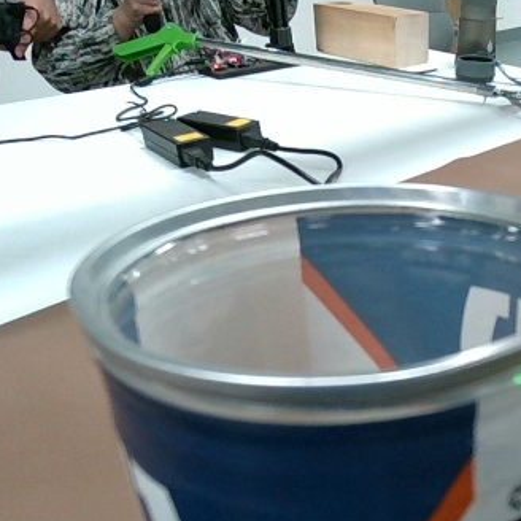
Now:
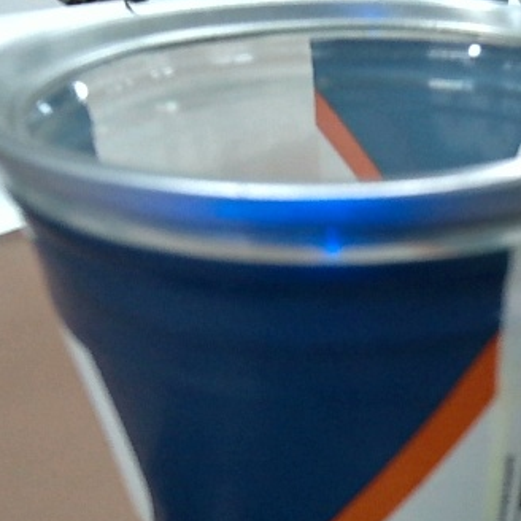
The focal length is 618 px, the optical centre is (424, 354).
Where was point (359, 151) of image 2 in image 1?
[338, 299]
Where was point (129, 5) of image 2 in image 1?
[135, 90]
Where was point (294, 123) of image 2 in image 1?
[275, 270]
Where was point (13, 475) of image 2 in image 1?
out of view
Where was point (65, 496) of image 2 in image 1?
out of view
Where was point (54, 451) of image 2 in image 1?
out of view
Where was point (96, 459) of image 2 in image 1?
out of view
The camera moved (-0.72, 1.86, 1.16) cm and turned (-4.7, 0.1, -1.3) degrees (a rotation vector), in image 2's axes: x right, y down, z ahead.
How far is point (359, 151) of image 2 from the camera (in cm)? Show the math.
Match in image 1: (338, 299)
Lens distortion: small
With the camera's turn undone = (338, 299) rotated by (4.7, -0.1, 1.3) degrees = (338, 245)
Disparity in y = 245 - 151 = 94 px
Pixels from centre = 245 - 354 = -109 px
Depth = (focal length * move down - pixels from centre * move ahead) / disparity = (618 * 1.86 - (-109) * 1.16) / 94 = (1149.48 - (-126.44)) / 94 = 1275.92 / 94 = 13.6 cm
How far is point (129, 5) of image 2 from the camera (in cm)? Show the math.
Match in image 1: (135, 90)
Lens distortion: small
With the camera's turn undone = (135, 90) rotated by (4.7, -0.1, 1.3) degrees = (129, 21)
Disparity in y = 21 - 5 = 16 px
Pixels from centre = 21 - 354 = -333 px
Depth = (focal length * move down - pixels from centre * move ahead) / disparity = (618 * 1.86 - (-333) * 1.16) / 16 = (1149.48 - (-386.28)) / 16 = 1535.76 / 16 = 96.0 cm
